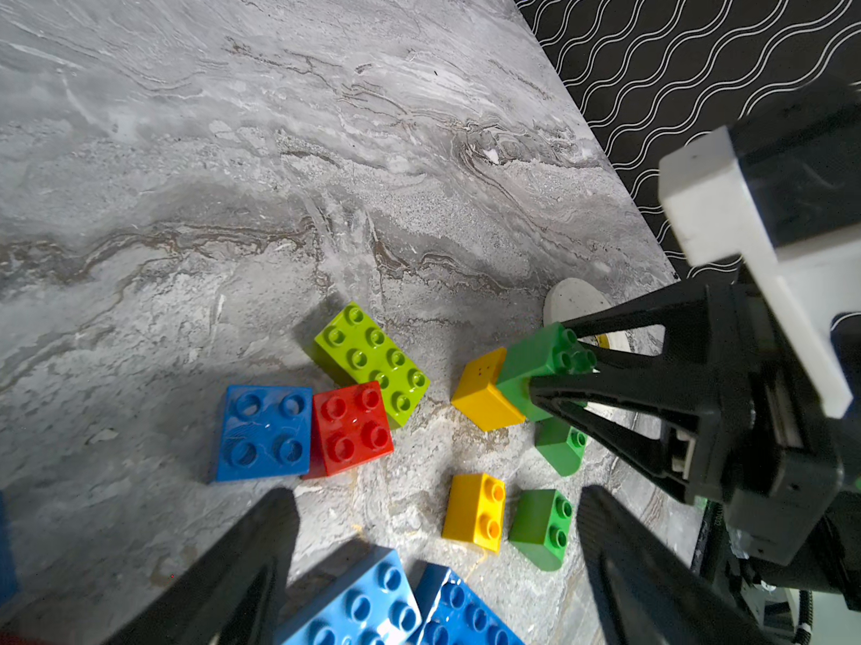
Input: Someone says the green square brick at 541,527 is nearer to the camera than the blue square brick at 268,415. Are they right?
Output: no
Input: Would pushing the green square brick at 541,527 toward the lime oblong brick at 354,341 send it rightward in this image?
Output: no
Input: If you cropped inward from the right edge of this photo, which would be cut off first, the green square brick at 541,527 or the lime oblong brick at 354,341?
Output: the green square brick
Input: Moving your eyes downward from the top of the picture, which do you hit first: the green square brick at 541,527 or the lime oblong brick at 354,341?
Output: the lime oblong brick
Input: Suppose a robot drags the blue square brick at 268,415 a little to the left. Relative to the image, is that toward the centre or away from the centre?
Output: away from the centre
